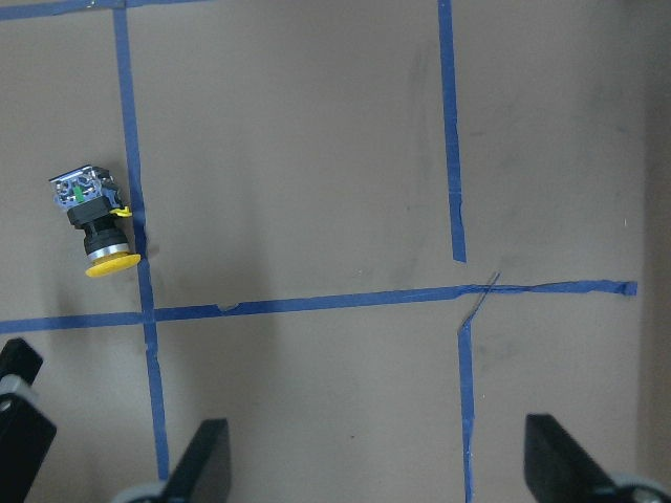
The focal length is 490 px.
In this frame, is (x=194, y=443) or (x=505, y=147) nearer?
(x=194, y=443)

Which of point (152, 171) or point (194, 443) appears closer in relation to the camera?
point (194, 443)

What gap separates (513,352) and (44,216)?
378 millimetres

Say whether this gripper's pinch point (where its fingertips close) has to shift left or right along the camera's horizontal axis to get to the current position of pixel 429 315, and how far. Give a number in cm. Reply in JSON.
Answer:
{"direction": "right", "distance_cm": 6.0}

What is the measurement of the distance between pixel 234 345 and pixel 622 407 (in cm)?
30.9

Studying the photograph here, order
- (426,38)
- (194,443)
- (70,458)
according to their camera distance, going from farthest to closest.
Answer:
(70,458), (426,38), (194,443)

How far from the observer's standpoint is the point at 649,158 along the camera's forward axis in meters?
0.368

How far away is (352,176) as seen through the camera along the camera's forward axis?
37.0 cm

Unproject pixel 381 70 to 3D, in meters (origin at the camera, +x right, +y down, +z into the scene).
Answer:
(0.033, -0.137, 0.364)

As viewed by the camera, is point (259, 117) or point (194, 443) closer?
point (194, 443)

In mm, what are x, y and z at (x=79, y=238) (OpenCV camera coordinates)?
(-199, -11, 375)

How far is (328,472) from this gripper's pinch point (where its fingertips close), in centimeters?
25.6

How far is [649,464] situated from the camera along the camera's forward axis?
1.267 feet

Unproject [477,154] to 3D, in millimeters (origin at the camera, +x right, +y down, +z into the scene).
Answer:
(107, -75, 369)

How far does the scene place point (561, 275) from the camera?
0.375 meters

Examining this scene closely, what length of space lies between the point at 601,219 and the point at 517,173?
0.243ft

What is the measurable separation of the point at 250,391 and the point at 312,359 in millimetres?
56

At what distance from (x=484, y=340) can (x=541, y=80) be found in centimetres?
20.2

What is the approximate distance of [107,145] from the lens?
36.9 cm

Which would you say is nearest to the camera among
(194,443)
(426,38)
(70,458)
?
(194,443)

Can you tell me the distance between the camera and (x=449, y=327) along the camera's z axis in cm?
37.8

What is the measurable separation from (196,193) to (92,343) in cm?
14.4

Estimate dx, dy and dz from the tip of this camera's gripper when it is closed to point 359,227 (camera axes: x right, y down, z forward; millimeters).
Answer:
(5, -77, 212)

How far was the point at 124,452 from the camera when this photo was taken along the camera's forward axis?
0.387m

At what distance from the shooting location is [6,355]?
12.08 inches

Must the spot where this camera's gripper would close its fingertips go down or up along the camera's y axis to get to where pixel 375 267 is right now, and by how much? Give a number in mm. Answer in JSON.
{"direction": "up", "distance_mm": 47}

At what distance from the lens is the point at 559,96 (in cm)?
36.5
